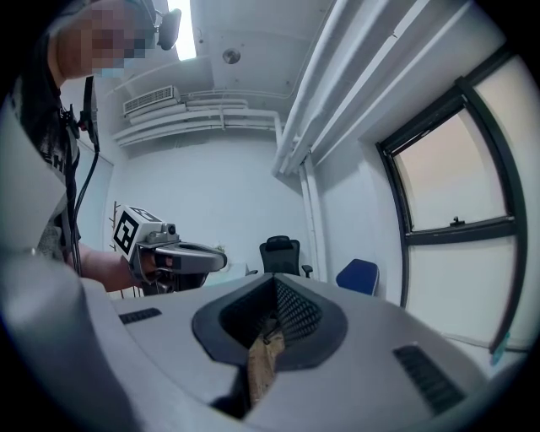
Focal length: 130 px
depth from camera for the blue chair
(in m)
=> The camera is 0.78 m from the blue chair.
